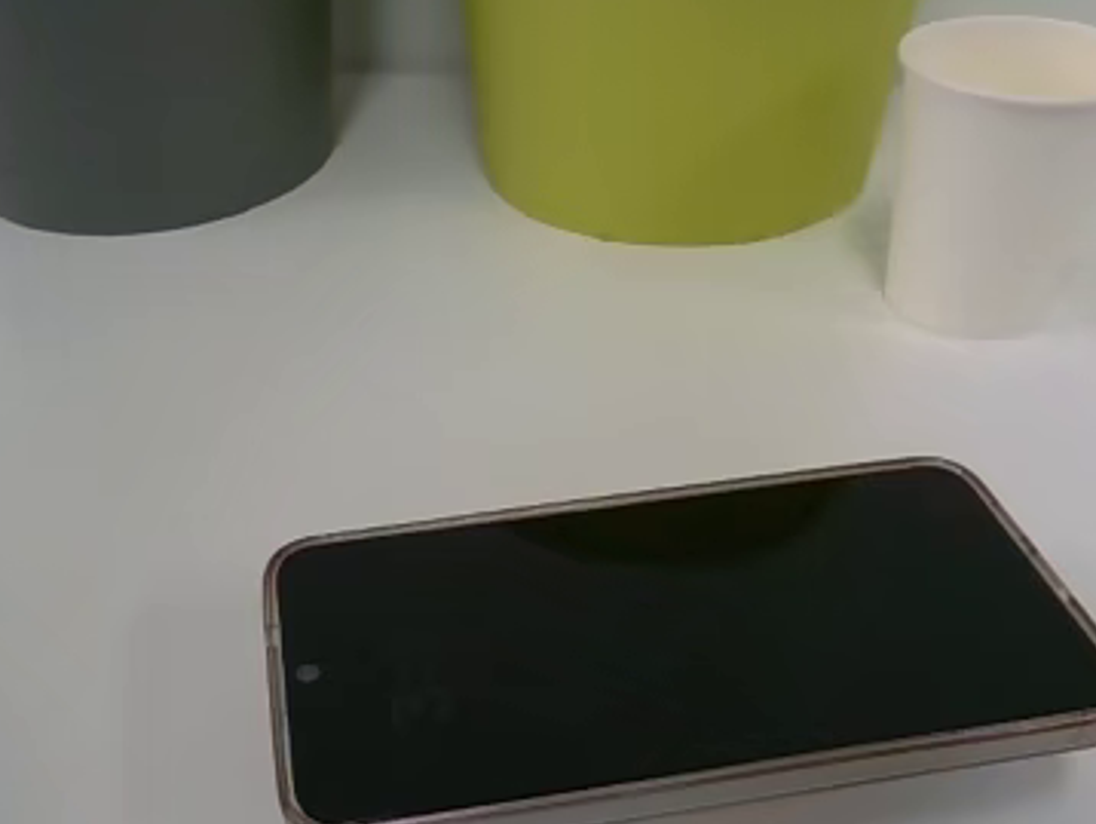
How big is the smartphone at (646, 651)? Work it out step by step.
Actual size ≈ 16.3 cm
Edges: (273, 710), (1063, 586)
Apparent size = √((1063 − 273)² + (710 − 586)²) = 800 px
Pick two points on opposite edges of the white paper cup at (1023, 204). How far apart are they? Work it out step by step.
Actual size ≈ 9.7 cm
Edges: (1016, 332), (1034, 20)
Apparent size = √((1034 − 1016)² + (332 − 20)²) = 313 px
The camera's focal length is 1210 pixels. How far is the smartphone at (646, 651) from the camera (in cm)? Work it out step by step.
Distance = focal length × actual size ÷ apparent size = 1210 × 16.3 ÷ 800 = 24.7 cm
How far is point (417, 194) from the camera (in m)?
0.486
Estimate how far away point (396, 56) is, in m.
0.587
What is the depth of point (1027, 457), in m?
0.338
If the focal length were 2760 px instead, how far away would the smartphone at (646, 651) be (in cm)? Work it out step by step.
Distance = focal length × actual size ÷ apparent size = 2760 × 16.3 ÷ 800 = 56.2 cm
